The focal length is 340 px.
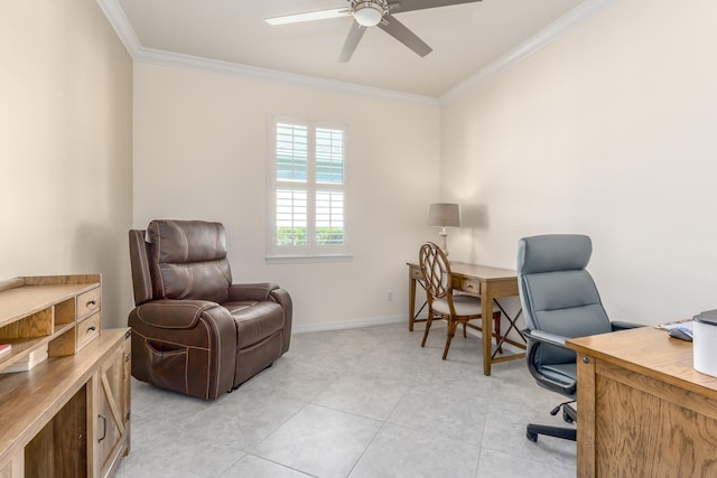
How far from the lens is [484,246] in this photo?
11.2 ft

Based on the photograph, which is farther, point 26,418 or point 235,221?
point 235,221

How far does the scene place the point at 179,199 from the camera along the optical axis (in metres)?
3.17

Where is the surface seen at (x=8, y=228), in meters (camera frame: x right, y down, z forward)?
(-1.43, -0.04, 1.41)

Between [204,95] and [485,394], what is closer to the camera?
[485,394]

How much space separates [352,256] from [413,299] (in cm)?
80

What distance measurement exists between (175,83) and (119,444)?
9.54 feet

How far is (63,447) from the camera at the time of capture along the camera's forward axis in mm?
1209

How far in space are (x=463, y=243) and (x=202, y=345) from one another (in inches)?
107

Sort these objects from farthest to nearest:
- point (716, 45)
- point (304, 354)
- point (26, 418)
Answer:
point (304, 354)
point (716, 45)
point (26, 418)

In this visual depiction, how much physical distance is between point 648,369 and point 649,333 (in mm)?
468

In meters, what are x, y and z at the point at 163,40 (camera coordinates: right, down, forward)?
(-1.63, -1.65, 2.86)

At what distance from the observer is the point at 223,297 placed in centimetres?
282

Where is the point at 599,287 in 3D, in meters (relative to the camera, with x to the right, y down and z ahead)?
(1.64, 0.33, 2.32)

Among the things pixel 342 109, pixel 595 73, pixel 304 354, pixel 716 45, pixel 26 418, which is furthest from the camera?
pixel 342 109

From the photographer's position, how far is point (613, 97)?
223cm

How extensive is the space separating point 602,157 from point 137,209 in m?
3.70

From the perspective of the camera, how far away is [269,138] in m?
3.44

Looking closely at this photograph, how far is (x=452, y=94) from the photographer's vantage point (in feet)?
12.6

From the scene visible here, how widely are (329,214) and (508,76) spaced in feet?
6.99

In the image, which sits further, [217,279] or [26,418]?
[217,279]

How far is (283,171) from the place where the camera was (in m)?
3.49

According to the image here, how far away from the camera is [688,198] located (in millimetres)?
1842
